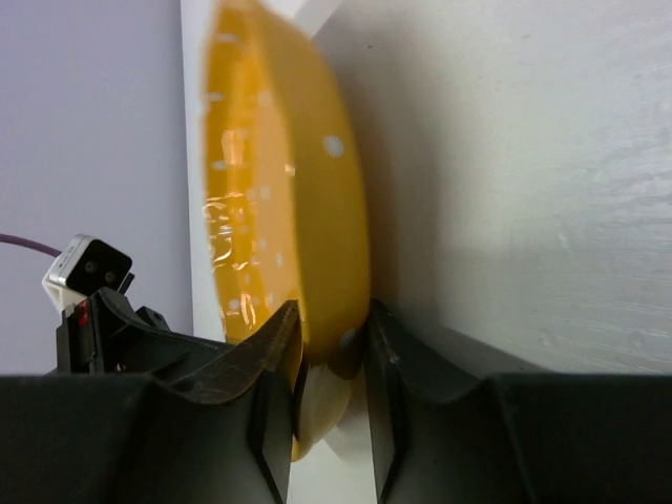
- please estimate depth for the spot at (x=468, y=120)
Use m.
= 0.107
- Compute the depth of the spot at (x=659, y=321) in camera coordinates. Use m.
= 0.069
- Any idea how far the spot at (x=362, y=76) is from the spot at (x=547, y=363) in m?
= 0.117
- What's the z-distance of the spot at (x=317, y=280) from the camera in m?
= 0.112
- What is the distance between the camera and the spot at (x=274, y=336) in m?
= 0.103
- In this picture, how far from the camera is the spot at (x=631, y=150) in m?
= 0.072
